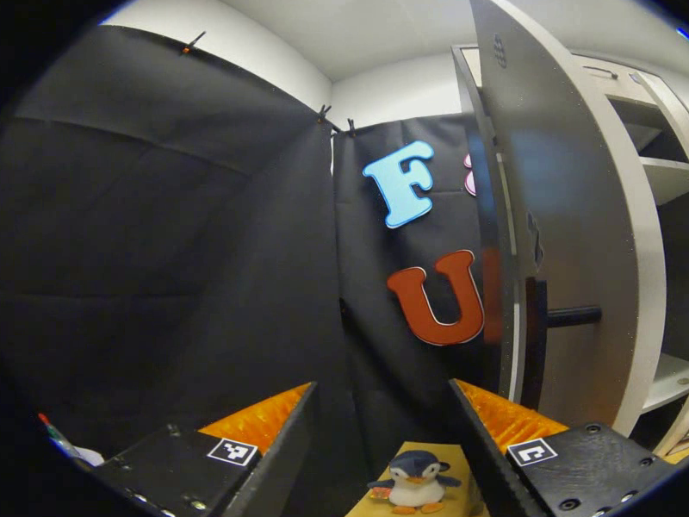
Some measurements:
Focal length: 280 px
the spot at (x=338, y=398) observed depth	87.3 cm
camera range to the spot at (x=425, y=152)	90.9 cm
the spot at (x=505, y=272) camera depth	28.4 cm
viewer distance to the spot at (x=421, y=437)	85.8 cm
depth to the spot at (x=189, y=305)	56.0 cm
